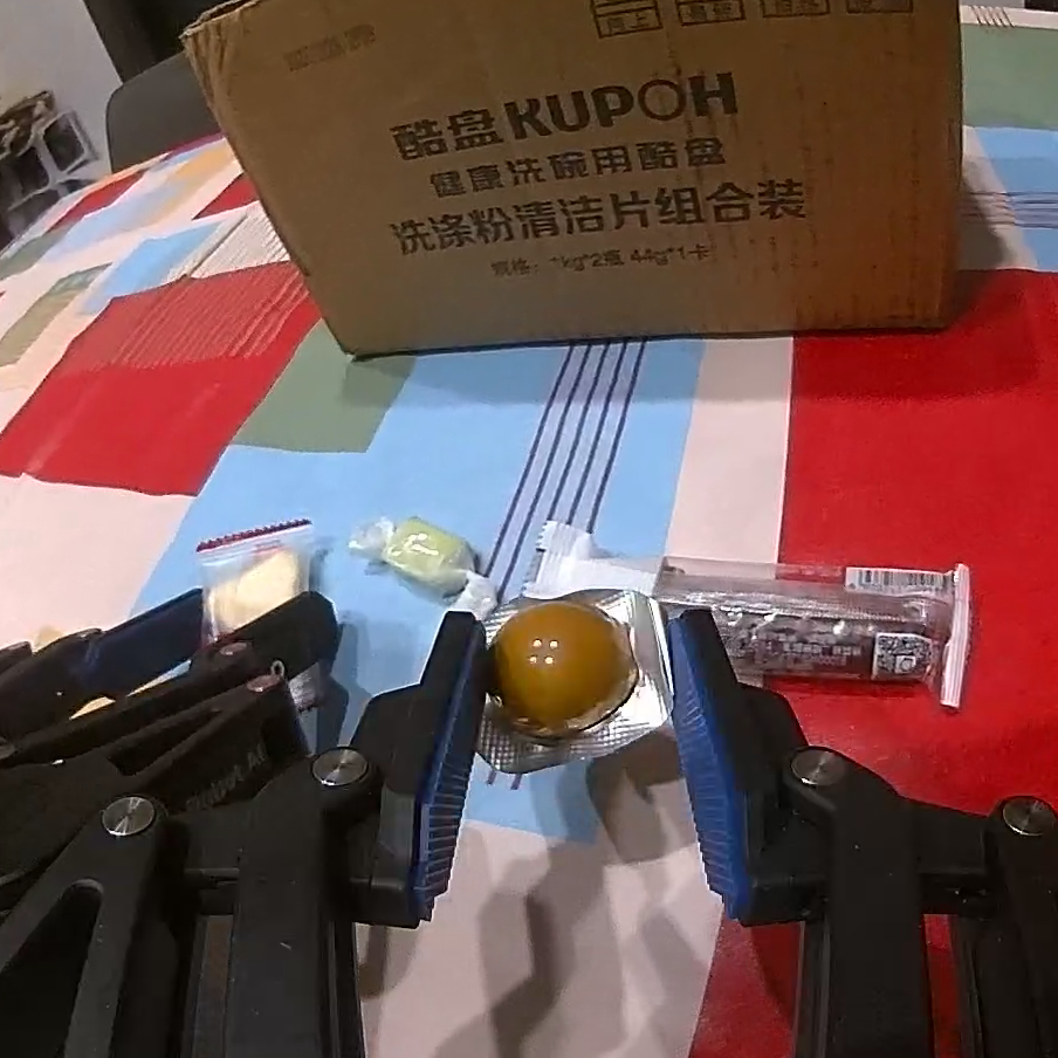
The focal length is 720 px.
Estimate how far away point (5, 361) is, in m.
0.457
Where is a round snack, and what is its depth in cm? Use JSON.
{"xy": [562, 657], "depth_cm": 11.9}
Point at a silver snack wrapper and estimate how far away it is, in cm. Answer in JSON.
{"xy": [639, 715], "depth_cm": 12.1}
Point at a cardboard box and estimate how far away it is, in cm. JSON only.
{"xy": [659, 97], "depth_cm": 17.8}
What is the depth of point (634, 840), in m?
0.138
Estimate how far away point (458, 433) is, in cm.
24.3
